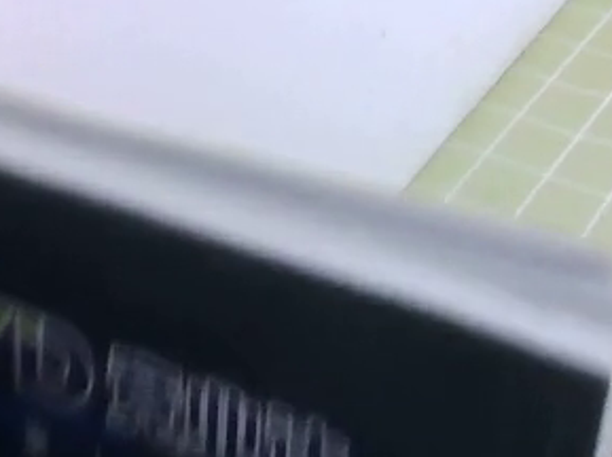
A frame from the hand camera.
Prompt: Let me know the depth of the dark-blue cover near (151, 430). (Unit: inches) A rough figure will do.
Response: about 12 inches

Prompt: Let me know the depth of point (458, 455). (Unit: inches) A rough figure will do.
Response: about 10 inches

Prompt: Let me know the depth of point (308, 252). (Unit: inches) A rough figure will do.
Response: about 10 inches

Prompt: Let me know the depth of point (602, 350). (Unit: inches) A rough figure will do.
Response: about 9 inches

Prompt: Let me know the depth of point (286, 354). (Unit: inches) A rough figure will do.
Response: about 11 inches

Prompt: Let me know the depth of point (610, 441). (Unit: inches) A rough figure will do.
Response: about 9 inches

